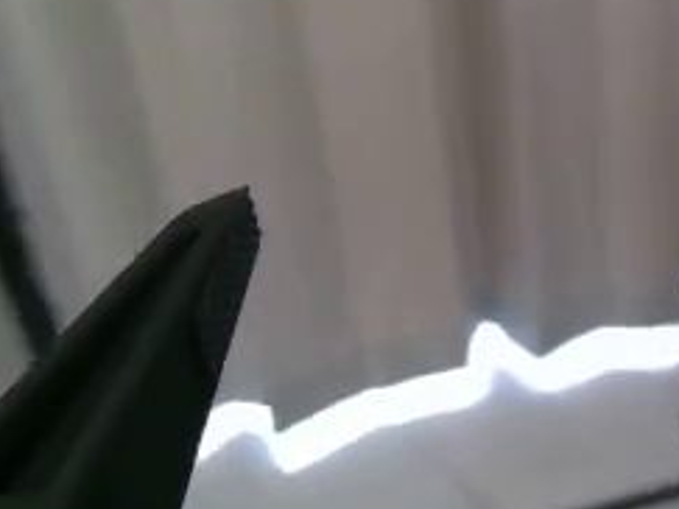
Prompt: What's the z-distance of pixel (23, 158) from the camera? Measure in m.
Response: 1.19 metres.

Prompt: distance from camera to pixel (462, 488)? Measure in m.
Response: 1.23 metres.

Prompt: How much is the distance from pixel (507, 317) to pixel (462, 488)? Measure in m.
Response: 0.29 metres.

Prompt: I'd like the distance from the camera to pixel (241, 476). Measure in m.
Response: 1.31 metres.

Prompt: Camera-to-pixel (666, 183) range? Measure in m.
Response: 1.28 metres.

